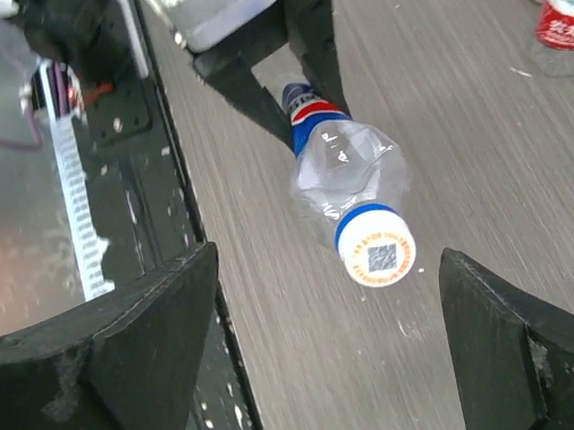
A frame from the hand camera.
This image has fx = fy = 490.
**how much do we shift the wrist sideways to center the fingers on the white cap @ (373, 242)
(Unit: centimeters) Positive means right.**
1.8

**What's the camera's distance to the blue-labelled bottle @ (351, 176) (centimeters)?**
24.5

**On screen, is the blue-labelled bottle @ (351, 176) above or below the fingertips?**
above

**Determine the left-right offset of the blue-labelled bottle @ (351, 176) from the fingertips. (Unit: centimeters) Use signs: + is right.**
1.1

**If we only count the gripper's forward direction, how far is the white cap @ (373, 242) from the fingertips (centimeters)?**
3.0

